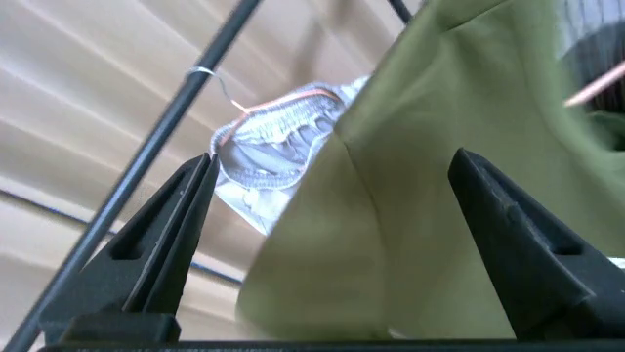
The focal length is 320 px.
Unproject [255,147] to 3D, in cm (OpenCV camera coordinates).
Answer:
(-8.0, -4.2, 49.7)

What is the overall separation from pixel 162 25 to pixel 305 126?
1.128 ft

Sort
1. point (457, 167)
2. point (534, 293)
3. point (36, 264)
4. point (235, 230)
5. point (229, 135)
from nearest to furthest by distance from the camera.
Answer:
point (534, 293) < point (457, 167) < point (229, 135) < point (36, 264) < point (235, 230)

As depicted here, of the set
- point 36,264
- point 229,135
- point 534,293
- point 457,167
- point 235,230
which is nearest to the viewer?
point 534,293

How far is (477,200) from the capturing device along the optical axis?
135 mm

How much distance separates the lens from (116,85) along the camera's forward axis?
22.47 inches

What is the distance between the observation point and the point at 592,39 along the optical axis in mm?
882

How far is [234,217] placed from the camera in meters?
0.771

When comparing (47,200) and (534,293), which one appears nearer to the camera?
(534,293)

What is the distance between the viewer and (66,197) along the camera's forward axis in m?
0.540

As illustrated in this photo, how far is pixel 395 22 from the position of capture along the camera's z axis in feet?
2.789

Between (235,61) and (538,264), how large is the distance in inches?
25.98

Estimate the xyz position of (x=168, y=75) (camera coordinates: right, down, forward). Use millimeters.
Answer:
(-263, -187, 605)

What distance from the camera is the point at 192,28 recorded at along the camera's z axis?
602 mm

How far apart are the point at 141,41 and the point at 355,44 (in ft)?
1.615

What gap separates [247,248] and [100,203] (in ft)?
1.072

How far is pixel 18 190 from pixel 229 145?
1.134 feet

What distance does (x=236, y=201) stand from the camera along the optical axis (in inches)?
23.45

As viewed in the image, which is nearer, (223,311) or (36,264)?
(36,264)

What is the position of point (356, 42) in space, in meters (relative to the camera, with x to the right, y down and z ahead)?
(0.128, -0.333, 0.805)

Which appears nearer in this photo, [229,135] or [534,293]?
[534,293]

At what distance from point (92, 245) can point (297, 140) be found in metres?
0.288

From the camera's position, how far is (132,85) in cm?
58.5
